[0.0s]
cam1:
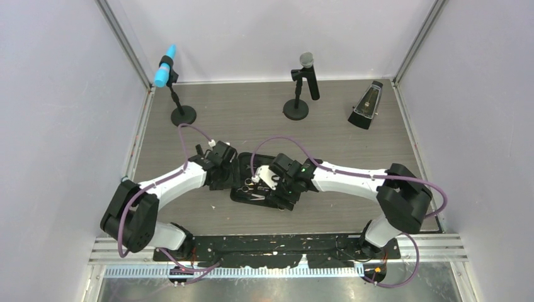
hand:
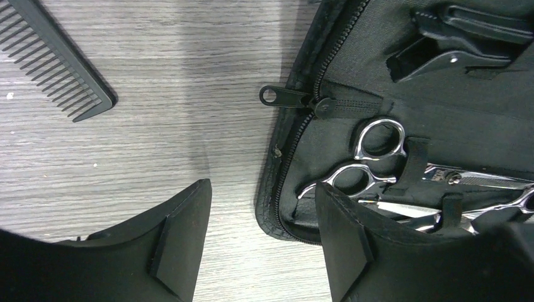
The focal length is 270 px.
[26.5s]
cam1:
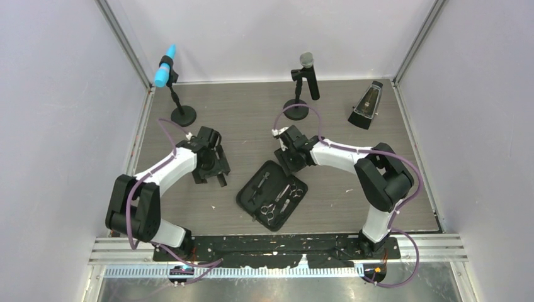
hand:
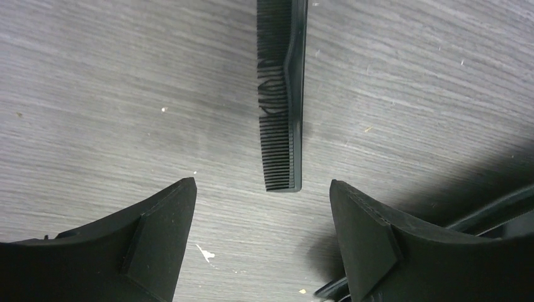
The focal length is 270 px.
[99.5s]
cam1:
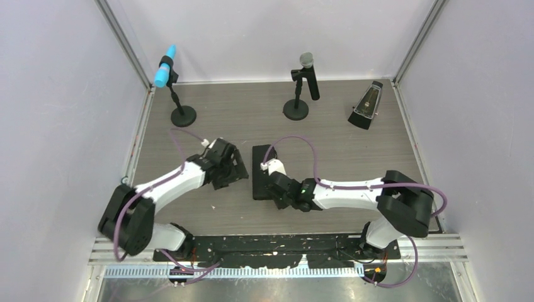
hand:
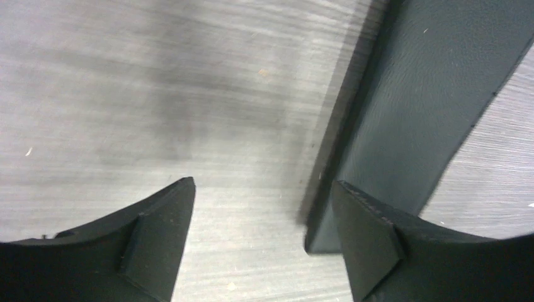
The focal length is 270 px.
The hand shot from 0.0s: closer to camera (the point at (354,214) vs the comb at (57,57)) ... The point at (354,214).
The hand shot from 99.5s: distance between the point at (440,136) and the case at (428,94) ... 1.7 in.
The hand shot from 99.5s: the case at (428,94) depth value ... 7.4 in.
